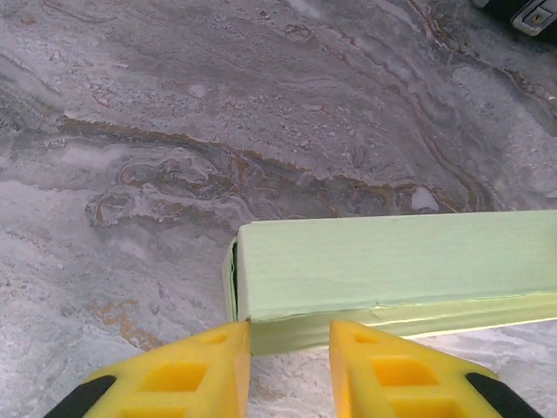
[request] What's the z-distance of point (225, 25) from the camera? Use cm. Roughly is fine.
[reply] 26 centimetres
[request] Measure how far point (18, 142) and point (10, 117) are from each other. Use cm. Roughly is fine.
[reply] 2 centimetres
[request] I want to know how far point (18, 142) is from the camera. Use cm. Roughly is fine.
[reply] 22 centimetres
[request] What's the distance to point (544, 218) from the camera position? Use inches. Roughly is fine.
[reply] 6 inches
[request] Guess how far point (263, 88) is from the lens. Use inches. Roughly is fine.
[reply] 10 inches
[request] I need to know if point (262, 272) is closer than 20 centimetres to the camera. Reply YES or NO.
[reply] YES
